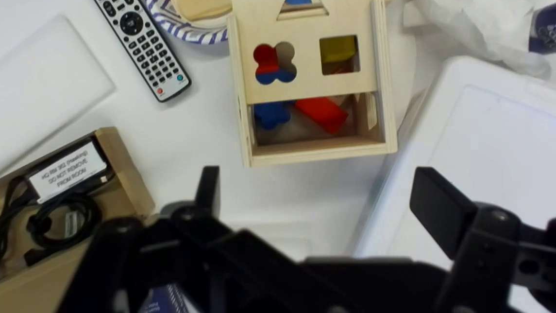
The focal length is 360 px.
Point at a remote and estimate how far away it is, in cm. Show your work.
Location: (119, 2)
Endpoints: (117, 36), (149, 15)
Apparent size = sqrt((149 - 117)**2 + (36 - 15)**2) = 38 px
Actual size ~ 4.9 cm
Depth = focal length * actual size / apparent size = 360 * 4.9 / 38 = 46.4 cm
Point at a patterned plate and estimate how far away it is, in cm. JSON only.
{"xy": [179, 24], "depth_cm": 43.3}
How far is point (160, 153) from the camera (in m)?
0.472
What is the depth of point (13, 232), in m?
0.491
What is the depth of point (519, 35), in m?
0.360
